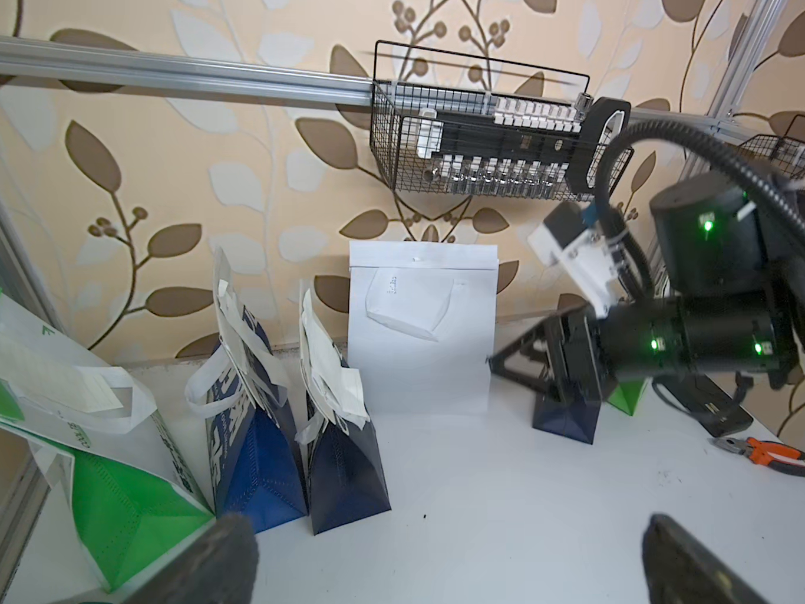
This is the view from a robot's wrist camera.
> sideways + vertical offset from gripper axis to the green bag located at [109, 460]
left by 0.303 metres / down by 0.183 metres
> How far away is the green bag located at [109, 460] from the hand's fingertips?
approx. 0.405 metres
